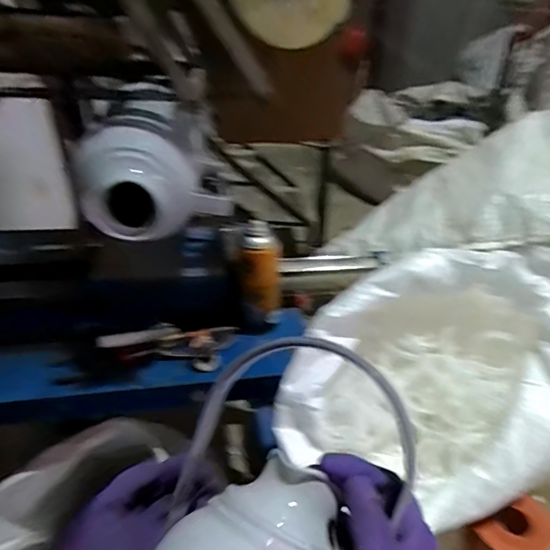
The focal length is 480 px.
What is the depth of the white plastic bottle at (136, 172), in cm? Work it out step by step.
Endpoints: (137, 84), (136, 241)
True span ~ 20.4 cm
Span in pixels = sqrt((137 - 136)**2 + (241 - 84)**2) = 157 px
Depth = focal length * true span / span in pixels = 480 * 20.4 / 157 = 62.4 cm
